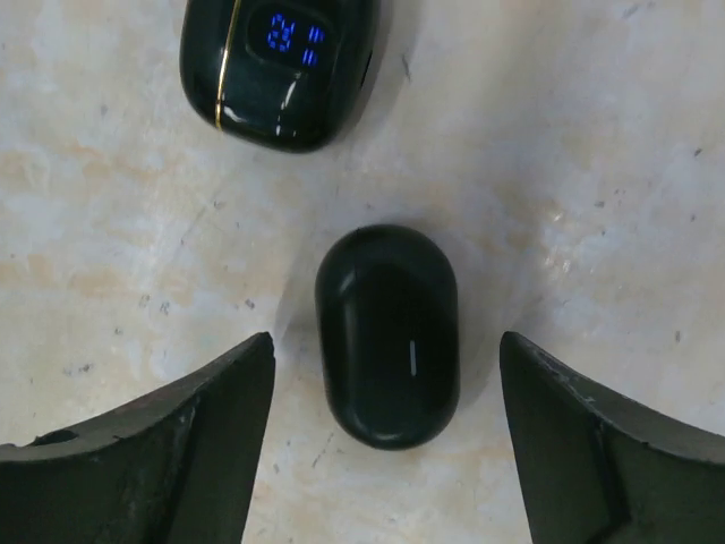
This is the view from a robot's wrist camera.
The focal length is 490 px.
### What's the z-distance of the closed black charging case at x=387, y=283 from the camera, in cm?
12.7 cm

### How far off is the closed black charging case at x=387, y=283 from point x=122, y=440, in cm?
7.1 cm

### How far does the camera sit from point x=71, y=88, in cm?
14.8 cm

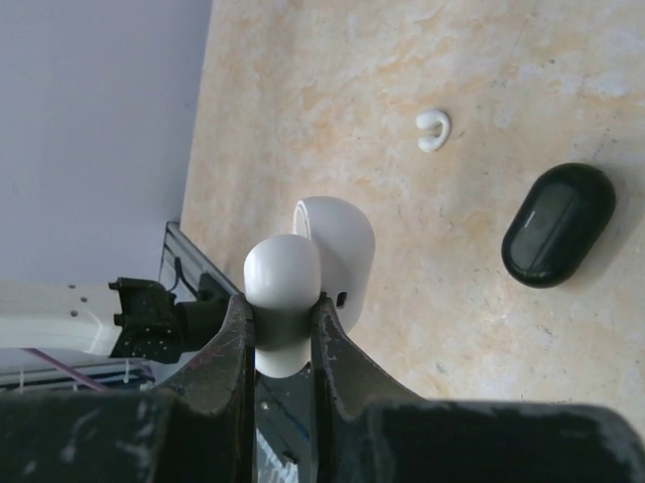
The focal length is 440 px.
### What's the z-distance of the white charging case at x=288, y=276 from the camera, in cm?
13.5 cm

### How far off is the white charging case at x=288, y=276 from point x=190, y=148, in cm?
63.0 cm

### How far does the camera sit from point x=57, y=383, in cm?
76.4 cm

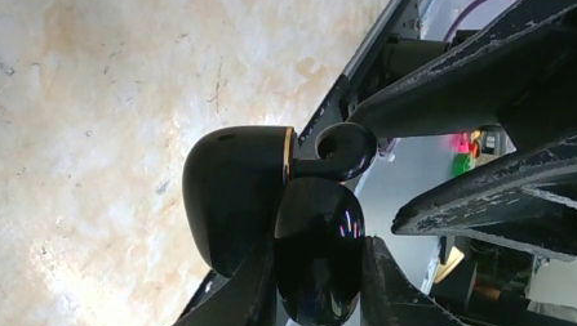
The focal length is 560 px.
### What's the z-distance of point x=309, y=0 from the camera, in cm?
40.6 cm

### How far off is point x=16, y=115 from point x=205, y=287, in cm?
17.2 cm

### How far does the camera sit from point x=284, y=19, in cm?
37.7 cm

